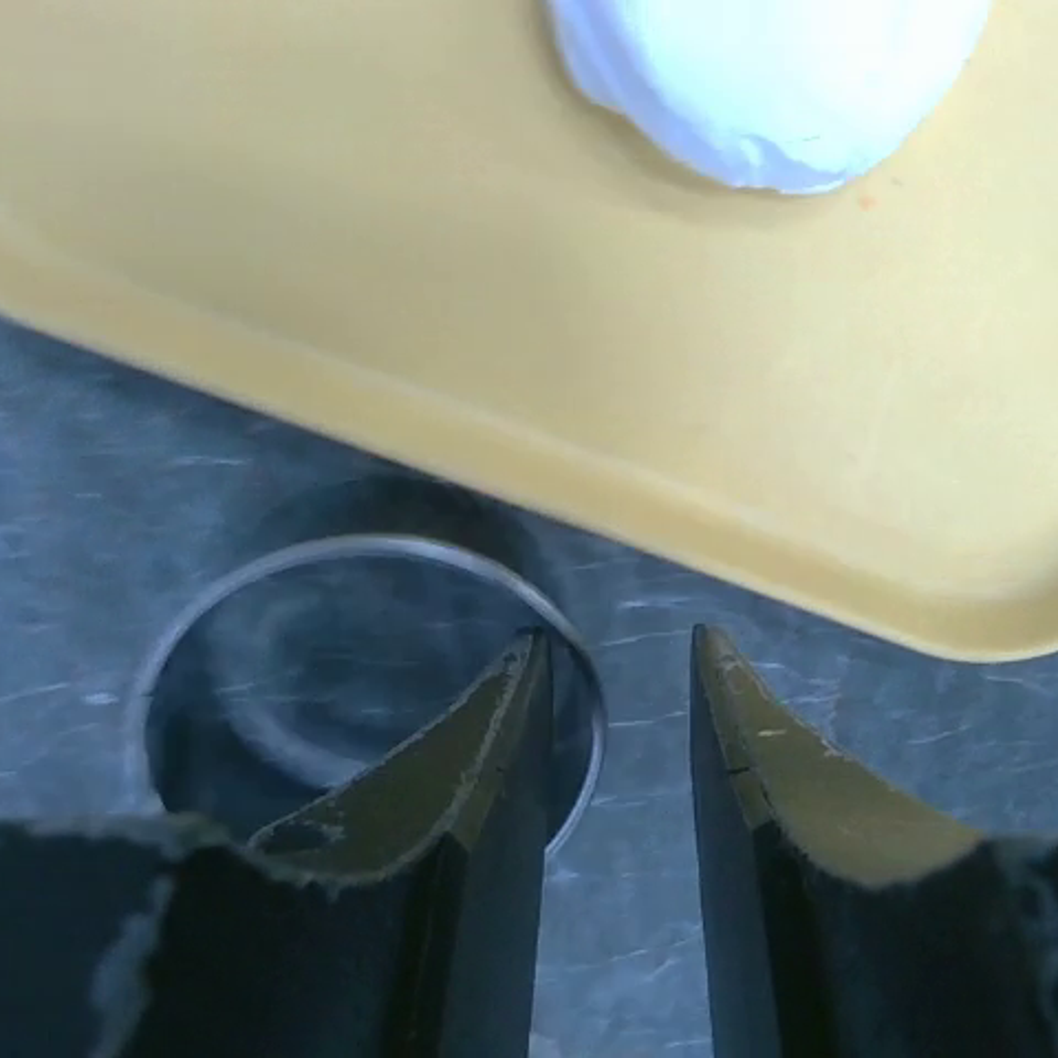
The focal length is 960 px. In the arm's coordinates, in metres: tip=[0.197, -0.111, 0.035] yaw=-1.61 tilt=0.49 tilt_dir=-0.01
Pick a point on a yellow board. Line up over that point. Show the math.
Yellow board: at (911, 395)
Going straight down, the gripper lands at: (624, 574)
Gap right in the picture ≈ 0.049 m
Gap up in the picture ≈ 0.034 m
Picture right, in the arm's axes = (cos(yaw), sin(yaw)) = (cos(-1.61), sin(-1.61)) = (-0.039, -0.999)
Picture up, in the arm's axes = (-sin(yaw), cos(yaw)) = (0.999, -0.039)
Move = gap right × picture right + gap up × picture up = 0.049 × (-0.039, -0.999) + 0.034 × (0.999, -0.039) = (0.032, -0.050) m
Goal = tip + move = (0.197, -0.111) + (0.032, -0.050) = (0.229, -0.161) m
Length of the move = √(0.032² + (-0.050)²) = 0.059 m
Lined up before moving (within 0.02 m)? 0.059 ≥ 0.02, so no
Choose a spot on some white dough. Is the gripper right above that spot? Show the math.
White dough: at (783, 89)
Going straight down, the gripper lands at: (624, 574)
Gap right in the picture ≈ 0.022 m
Gap up in the picture ≈ 0.081 m
Picture right, in the arm's axes = (cos(yaw), sin(yaw)) = (cos(-1.61), sin(-1.61)) = (-0.039, -0.999)
Picture up, in the arm's axes = (-sin(yaw), cos(yaw)) = (0.999, -0.039)
Move = gap right × picture right + gap up × picture up = 0.022 × (-0.039, -0.999) + 0.081 × (0.999, -0.039) = (0.080, -0.025) m
Goal = tip + move = (0.197, -0.111) + (0.080, -0.025) = (0.277, -0.136) m
Length of the move = √(0.080² + (-0.025)²) = 0.084 m
Lined up (within 0.02 m)? 0.084 ≥ 0.02, so no
